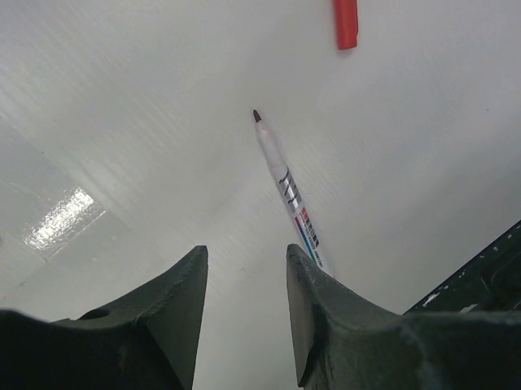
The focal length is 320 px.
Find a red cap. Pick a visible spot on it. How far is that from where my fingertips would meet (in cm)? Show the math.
Where the fingertips would meet: pixel (247, 251), depth ≈ 14.8 cm
Red cap: pixel (346, 12), depth ≈ 17.4 cm
Forward = object depth - fingertip depth = 17.4 - 14.8 = 2.6 cm
Right of the fingertips ≈ 5.4 cm
Down from the fingertips ≈ -12.8 cm
Total distance = √(forward² + right² + down²) = √(2.6² + 5.4² + (-12.8)²) = 14.1 cm
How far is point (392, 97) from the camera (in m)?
0.20
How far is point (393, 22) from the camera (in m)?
0.19
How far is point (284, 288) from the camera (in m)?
0.23
